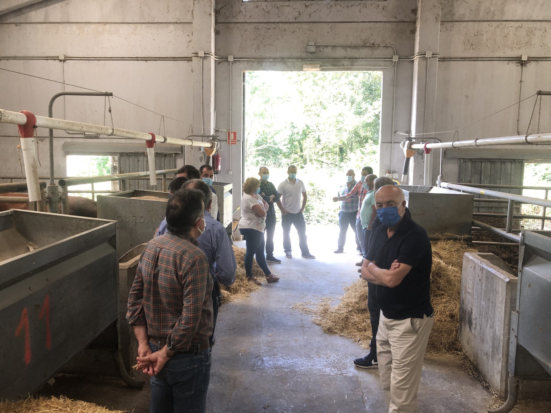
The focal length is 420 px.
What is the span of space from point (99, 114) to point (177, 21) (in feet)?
9.07

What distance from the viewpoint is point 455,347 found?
4004mm

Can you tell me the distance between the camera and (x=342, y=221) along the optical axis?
793 centimetres

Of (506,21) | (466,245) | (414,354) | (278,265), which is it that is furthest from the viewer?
(506,21)

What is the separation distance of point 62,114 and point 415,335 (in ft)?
31.8

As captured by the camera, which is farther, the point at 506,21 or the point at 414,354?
the point at 506,21

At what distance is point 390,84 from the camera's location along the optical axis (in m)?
9.27

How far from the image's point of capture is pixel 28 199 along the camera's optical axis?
10.9ft

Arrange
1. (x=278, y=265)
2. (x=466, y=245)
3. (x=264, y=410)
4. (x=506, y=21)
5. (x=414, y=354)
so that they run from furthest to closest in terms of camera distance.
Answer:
(x=506, y=21), (x=278, y=265), (x=466, y=245), (x=264, y=410), (x=414, y=354)

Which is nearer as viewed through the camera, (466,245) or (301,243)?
(466,245)

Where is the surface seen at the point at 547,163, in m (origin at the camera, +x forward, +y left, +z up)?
(10.99, -7.16, 1.12)

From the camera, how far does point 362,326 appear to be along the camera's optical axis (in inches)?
177

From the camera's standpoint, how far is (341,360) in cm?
386

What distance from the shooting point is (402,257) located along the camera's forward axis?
2498 millimetres

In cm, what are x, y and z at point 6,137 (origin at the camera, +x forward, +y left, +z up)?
(980, 630, 162)

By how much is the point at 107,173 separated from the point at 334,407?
46.4 feet

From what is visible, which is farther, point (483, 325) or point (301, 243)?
point (301, 243)

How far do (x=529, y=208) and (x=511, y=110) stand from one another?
14.5ft

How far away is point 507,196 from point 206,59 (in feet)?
22.6

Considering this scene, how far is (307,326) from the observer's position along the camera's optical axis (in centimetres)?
464

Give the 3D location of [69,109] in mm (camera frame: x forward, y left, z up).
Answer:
(9695, 4776, 2252)

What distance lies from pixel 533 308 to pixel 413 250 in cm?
78

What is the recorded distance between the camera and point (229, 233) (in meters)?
7.08
